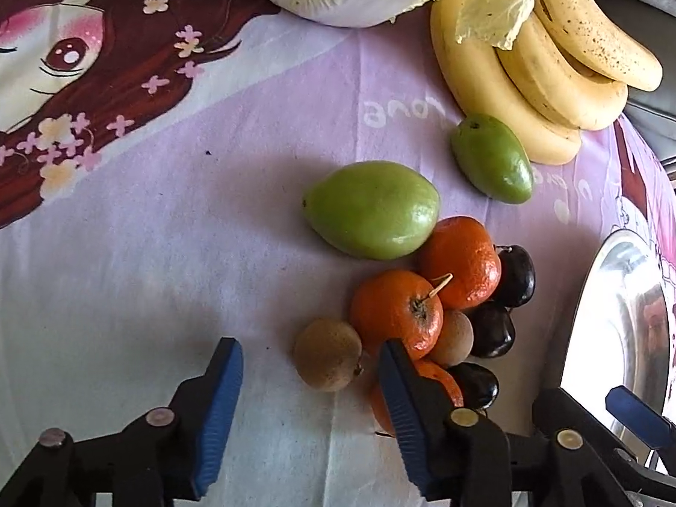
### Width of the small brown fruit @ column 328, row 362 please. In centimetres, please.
2.6 cm

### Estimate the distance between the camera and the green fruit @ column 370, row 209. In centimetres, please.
12.9 cm

